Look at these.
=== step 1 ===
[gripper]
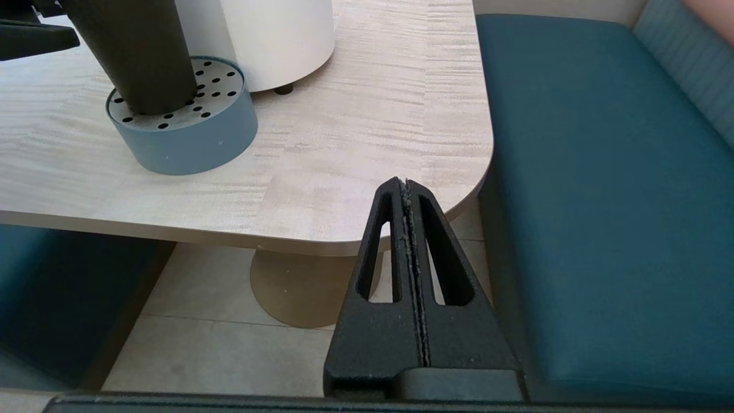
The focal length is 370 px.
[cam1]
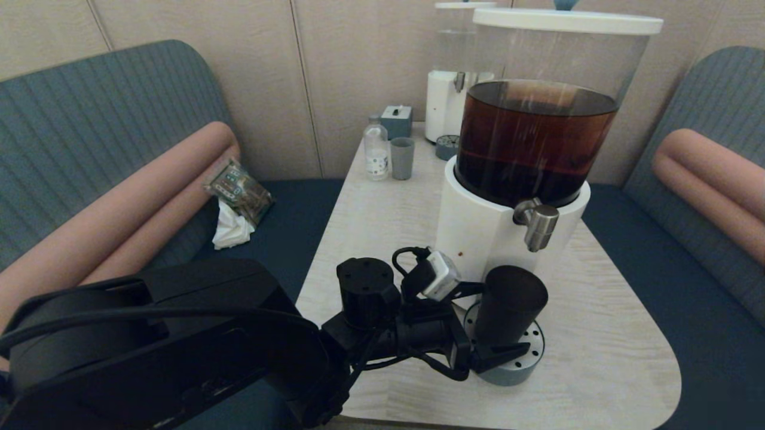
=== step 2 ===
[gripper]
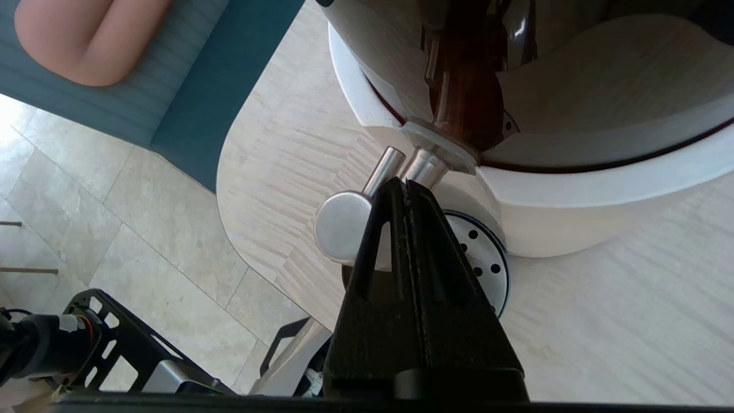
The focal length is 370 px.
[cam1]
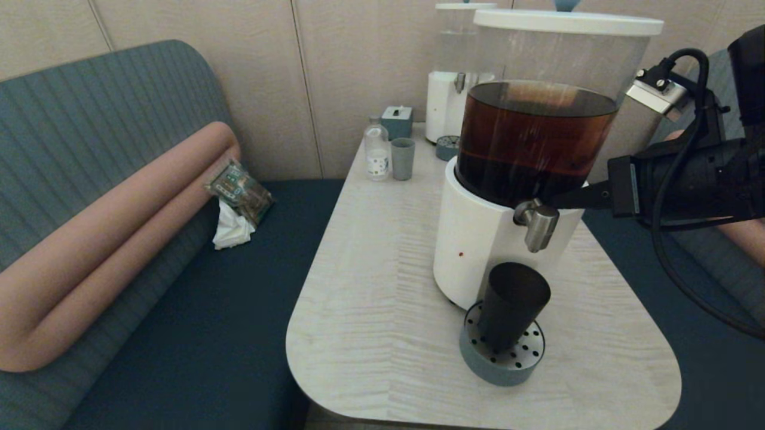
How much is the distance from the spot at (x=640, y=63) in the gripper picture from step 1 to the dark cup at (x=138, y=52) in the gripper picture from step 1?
Around 1091 millimetres.

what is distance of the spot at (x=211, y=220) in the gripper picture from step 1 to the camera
I'd estimate 290 millimetres.

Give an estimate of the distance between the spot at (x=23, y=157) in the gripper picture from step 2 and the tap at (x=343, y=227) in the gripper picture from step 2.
Roughly 2863 millimetres.

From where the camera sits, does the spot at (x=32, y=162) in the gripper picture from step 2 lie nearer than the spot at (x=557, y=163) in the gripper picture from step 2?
no

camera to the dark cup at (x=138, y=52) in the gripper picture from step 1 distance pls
About 269 millimetres.

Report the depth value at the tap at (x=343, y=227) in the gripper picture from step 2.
That's 121 millimetres.

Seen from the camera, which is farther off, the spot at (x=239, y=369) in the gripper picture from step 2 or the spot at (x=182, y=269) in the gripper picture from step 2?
The farther one is the spot at (x=182, y=269) in the gripper picture from step 2.

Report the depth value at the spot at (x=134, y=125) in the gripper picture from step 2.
Estimated at 1015 millimetres.

